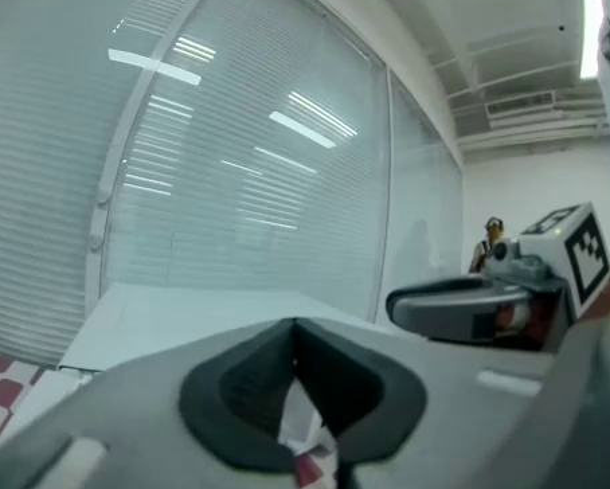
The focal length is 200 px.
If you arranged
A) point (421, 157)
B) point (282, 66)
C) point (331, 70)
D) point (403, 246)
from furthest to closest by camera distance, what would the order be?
point (421, 157) > point (403, 246) > point (331, 70) > point (282, 66)

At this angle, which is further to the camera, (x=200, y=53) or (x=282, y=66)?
(x=282, y=66)

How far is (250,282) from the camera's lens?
598 millimetres

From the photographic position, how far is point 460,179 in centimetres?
264.2

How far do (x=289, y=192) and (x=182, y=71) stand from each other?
0.51m

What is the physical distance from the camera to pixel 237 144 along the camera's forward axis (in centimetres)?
53.4

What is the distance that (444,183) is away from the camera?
1977 mm

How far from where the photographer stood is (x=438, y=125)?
188.5 centimetres

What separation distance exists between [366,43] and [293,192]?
1.26m

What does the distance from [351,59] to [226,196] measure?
1.11 m

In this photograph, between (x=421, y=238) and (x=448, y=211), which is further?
(x=448, y=211)

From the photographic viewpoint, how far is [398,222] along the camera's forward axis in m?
1.21

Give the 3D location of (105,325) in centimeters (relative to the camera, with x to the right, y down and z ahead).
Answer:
(-26.1, 11.9, 19.1)

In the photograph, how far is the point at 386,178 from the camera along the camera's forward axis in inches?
43.11

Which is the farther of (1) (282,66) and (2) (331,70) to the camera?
(2) (331,70)

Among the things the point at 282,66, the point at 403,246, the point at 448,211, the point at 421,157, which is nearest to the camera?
the point at 282,66

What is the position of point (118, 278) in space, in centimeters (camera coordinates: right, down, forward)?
(-42.7, 9.3, 36.1)

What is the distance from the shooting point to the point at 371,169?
99.4cm

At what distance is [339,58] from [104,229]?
125.6 cm

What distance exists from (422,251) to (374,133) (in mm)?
1012

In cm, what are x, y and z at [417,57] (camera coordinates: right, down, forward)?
(134.7, -204.8, 160.2)

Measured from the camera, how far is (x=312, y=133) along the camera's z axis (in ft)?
2.37

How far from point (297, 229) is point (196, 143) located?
16.64 inches
